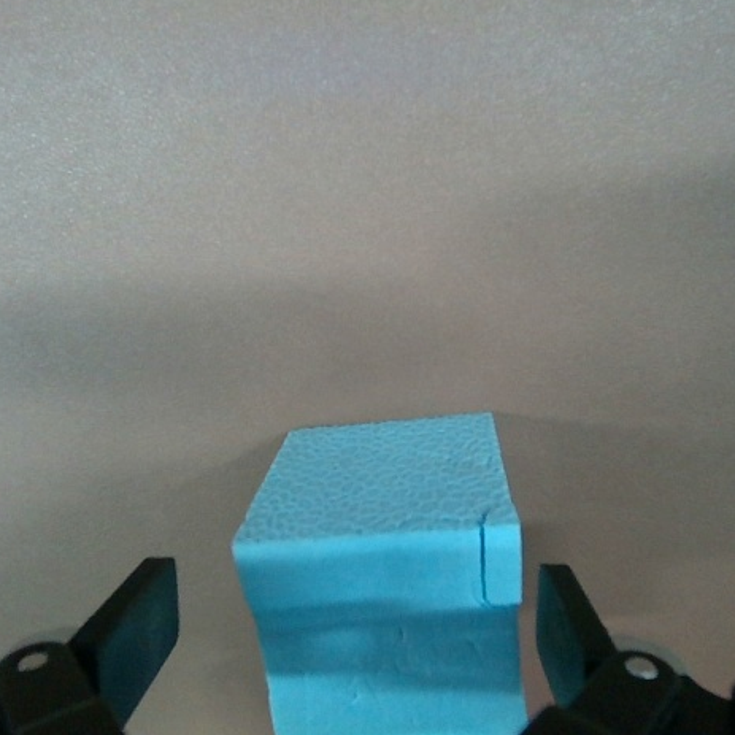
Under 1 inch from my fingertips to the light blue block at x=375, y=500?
no

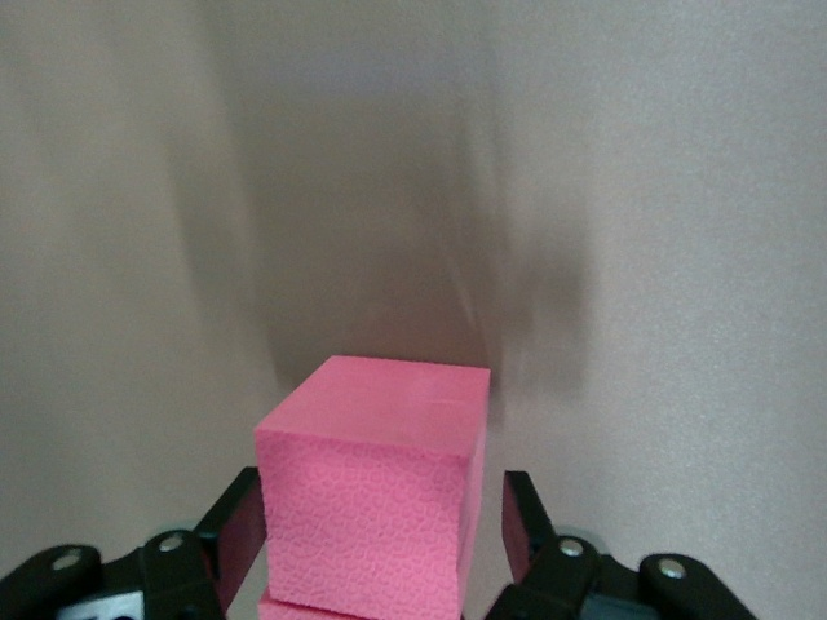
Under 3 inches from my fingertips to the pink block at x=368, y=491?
yes

